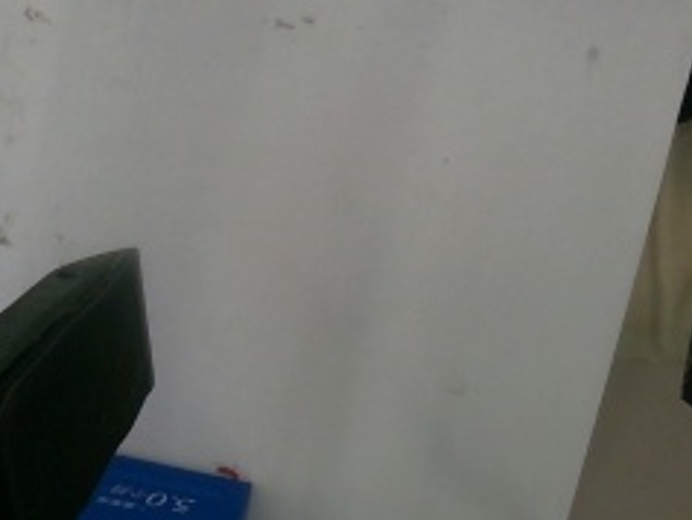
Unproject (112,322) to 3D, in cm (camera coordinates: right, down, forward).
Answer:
(-3.1, 0.8, 8.4)

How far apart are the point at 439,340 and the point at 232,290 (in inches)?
3.41

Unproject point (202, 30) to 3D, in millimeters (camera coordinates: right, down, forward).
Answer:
(-56, -89, 243)

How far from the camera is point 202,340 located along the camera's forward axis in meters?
0.261

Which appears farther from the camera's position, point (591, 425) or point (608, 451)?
point (608, 451)

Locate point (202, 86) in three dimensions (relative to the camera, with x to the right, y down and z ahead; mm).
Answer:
(-56, -68, 246)

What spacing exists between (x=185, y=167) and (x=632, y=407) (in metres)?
0.611

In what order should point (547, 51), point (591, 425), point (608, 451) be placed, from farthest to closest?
point (608, 451) → point (591, 425) → point (547, 51)

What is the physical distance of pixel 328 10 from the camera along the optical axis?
24.1 centimetres

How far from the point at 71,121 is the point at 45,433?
0.685ft

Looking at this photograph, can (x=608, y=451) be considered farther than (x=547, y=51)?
Yes

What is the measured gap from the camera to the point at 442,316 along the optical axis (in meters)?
0.258

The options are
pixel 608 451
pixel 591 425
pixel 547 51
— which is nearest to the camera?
pixel 547 51

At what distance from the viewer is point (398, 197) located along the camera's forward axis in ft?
0.824

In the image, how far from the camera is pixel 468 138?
24.7cm

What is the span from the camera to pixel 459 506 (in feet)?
0.885

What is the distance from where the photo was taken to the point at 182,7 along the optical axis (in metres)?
0.241

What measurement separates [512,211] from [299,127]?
0.298 ft

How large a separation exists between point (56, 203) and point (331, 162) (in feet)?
0.366

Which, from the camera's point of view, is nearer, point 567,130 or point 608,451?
point 567,130

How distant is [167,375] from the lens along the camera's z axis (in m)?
0.263

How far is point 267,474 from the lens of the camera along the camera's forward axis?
0.269 meters

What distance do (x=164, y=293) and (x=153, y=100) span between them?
0.253 ft
